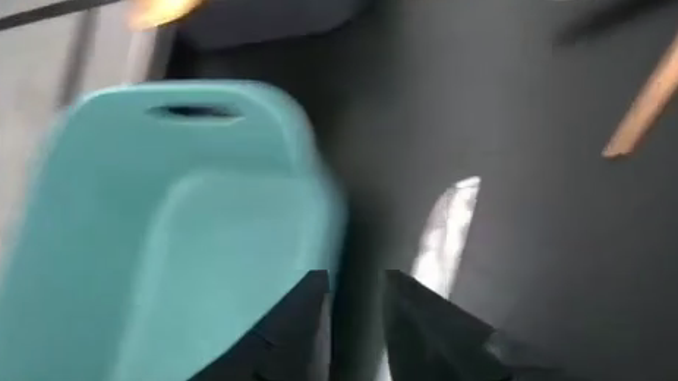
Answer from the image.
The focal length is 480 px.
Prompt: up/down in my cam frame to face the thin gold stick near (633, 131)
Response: Up

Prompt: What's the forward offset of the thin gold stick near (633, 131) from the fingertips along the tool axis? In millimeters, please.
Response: Roughly 98 millimeters

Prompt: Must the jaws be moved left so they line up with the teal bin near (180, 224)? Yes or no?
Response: Yes

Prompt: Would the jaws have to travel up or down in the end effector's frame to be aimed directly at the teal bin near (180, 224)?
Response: Down

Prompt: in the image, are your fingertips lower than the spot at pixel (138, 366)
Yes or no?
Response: No

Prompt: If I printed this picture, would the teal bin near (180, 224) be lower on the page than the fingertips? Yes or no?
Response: No

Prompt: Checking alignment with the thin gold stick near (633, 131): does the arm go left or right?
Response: Right

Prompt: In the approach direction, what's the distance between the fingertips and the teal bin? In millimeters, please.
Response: Roughly 153 millimeters

